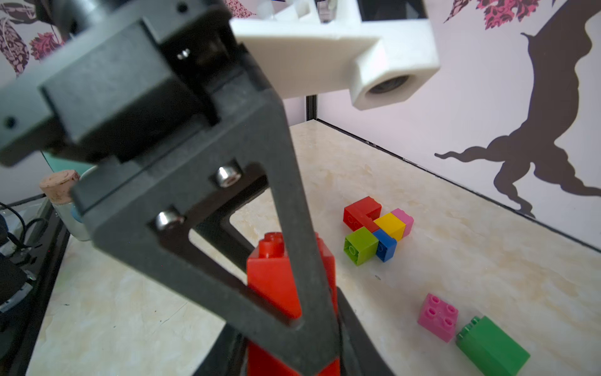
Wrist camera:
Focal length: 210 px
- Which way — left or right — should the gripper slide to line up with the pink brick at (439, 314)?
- right
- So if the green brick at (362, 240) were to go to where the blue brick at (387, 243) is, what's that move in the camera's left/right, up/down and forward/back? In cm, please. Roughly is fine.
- 3 centimetres right, then 0 centimetres down, then 1 centimetre back
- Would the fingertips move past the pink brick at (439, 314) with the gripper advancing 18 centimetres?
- yes
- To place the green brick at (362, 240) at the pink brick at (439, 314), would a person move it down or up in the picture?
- down
